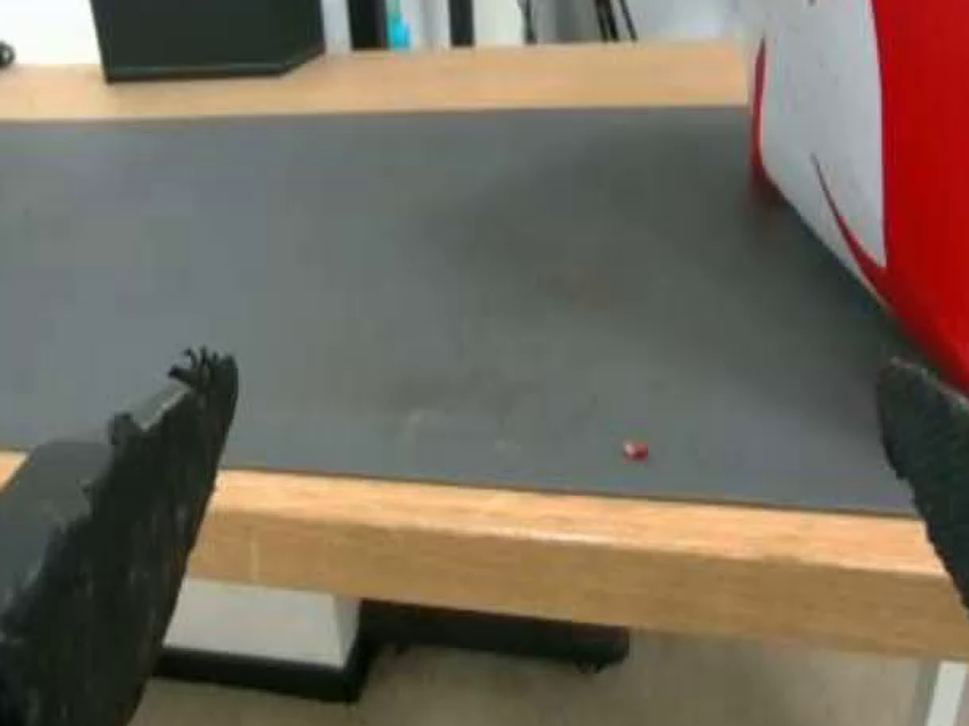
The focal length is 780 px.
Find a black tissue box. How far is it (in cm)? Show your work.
Pixel: (234, 5)
Edges: (94, 20), (319, 1)
Size in pixels = √((319 - 94)² + (20 - 1)²) = 226 px
Real size ≈ 22.8 cm
Distance from the camera = focal length × real size / size in pixels = 780 × 22.8 / 226 = 78.7 cm
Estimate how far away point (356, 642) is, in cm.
125.4
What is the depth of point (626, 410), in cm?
28.3
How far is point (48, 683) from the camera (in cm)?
7.7
